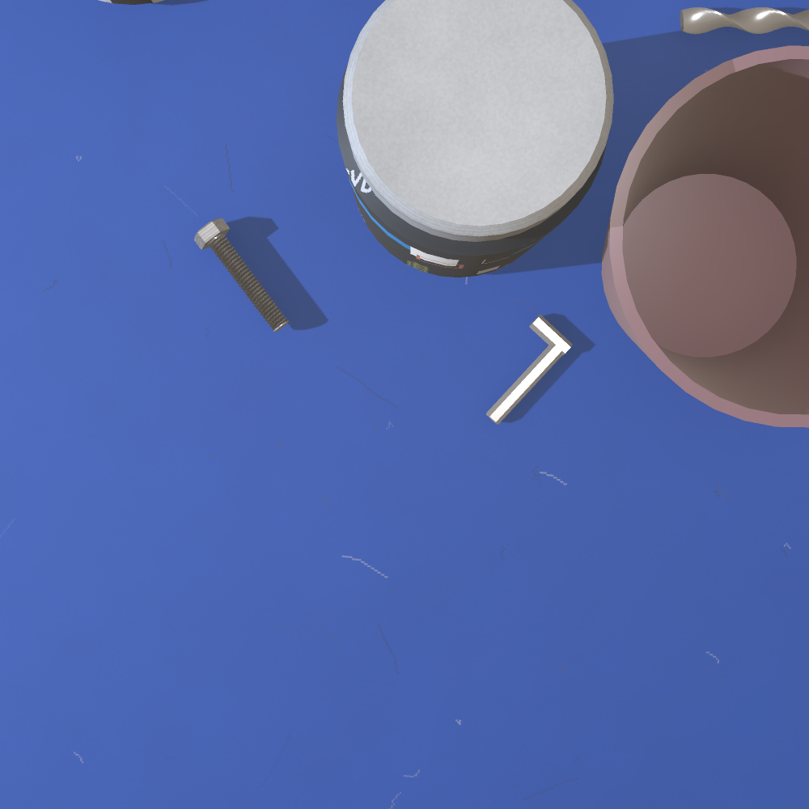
I'd like the distance from the camera to the jar at (472, 127).
[a] 0.447 m [b] 0.225 m
Answer: [b]
Determine whether the bolt at (239, 271) or point (489, 42) is closer to the camera.
[a] point (489, 42) [b] the bolt at (239, 271)
Answer: [a]
Is the separation between point (424, 221) and the camera under 0.12 m?
[a] Yes [b] No
Answer: [b]
quick q: the hex key at (533, 370) under 0.16 m from the cam?
[a] Yes [b] No
Answer: [b]
Which one is farther, camera-wise: the cup at (722, 239) or point (497, 115)?
[a] the cup at (722, 239) [b] point (497, 115)
Answer: [a]
Does point (428, 146) or point (705, 764) sit farther from the camera?
[a] point (428, 146) [b] point (705, 764)
Answer: [b]
